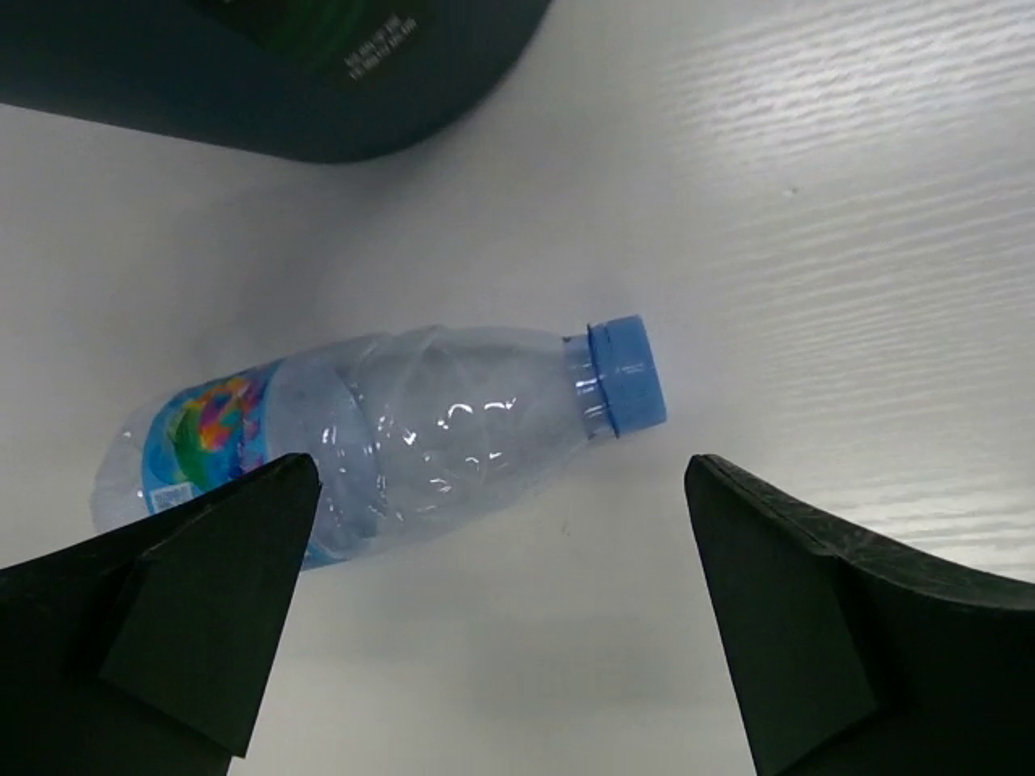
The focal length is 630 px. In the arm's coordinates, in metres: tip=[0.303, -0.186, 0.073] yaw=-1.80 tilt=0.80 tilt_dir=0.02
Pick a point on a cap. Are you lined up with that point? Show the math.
Cap: pixel (620, 343)
Spot straight below the gripper: (533, 437)
Offset right in the picture: about 0.024 m
Offset up in the picture: about 0.027 m
Picture right, in the arm's axes = (cos(yaw), sin(yaw)) = (cos(-1.80), sin(-1.80)) = (-0.227, -0.974)
Picture up, in the arm's axes = (-sin(yaw), cos(yaw)) = (0.974, -0.227)
Move = offset right * picture right + offset up * picture up = 0.024 * (-0.227, -0.974) + 0.027 * (0.974, -0.227) = (0.021, -0.030) m
New position = tip + move = (0.303, -0.186) + (0.021, -0.030) = (0.324, -0.216) m
Distance to move = sqrt(0.021^2 + (-0.030)^2) = 0.037 m
Lined up (within 0.02 m)? 0.037 >= 0.02, so no
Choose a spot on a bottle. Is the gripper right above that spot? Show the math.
Bottle: pixel (429, 427)
Spot straight below the gripper: (533, 437)
Offset right in the picture: about -0.029 m
Offset up in the picture: about 0.004 m
Picture right, in the arm's axes = (cos(yaw), sin(yaw)) = (cos(-1.80), sin(-1.80)) = (-0.227, -0.974)
Picture up, in the arm's axes = (-sin(yaw), cos(yaw)) = (0.974, -0.227)
Move = offset right * picture right + offset up * picture up = -0.029 * (-0.227, -0.974) + 0.004 * (0.974, -0.227) = (0.010, 0.027) m
New position = tip + move = (0.303, -0.186) + (0.010, 0.027) = (0.313, -0.159) m
Distance to move = sqrt(0.010^2 + 0.027^2) = 0.029 m
Lined up (within 0.02 m)? 0.029 >= 0.02, so no
